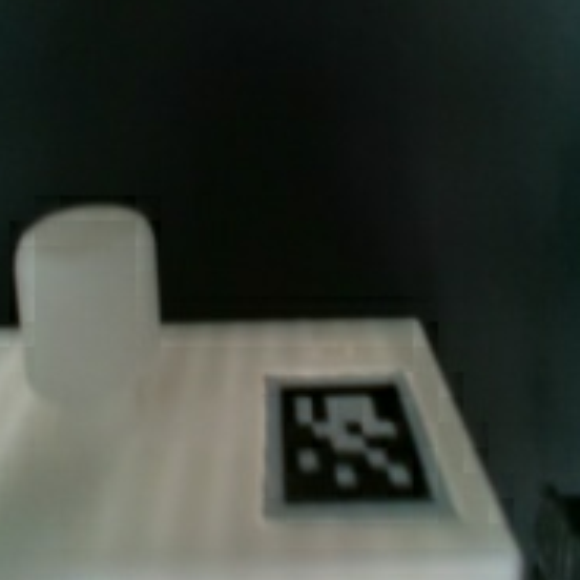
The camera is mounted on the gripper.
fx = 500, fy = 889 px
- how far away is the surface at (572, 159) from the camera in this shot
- The depth is 9.6 cm.
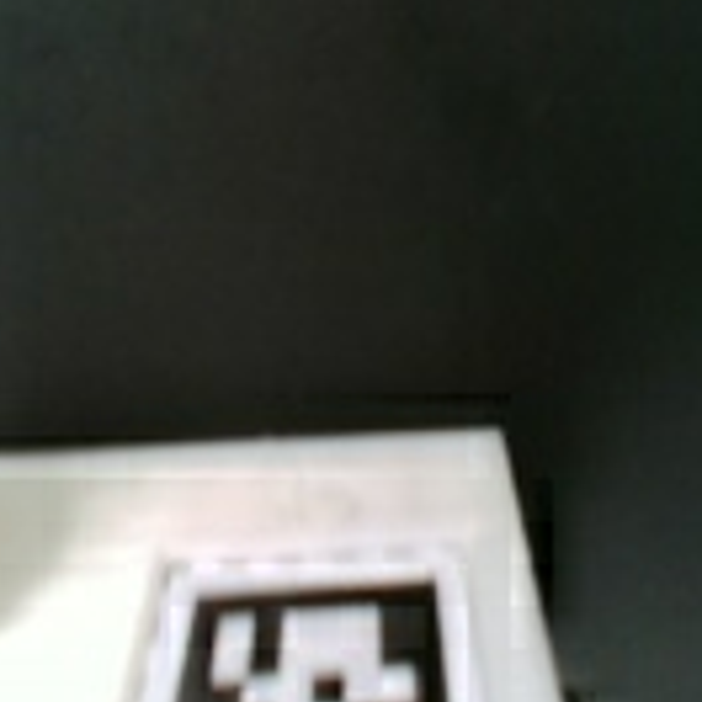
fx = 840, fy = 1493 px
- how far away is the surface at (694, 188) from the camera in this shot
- The depth is 8.8 cm.
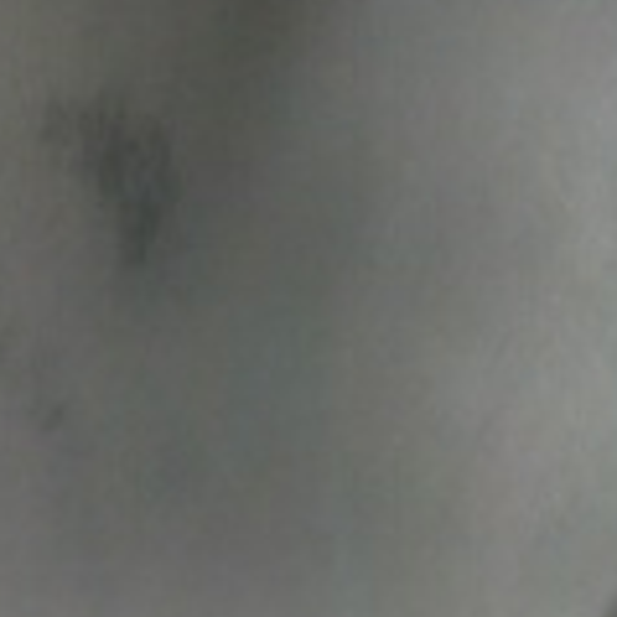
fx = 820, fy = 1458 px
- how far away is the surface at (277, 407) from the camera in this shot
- The depth is 15.2 cm.
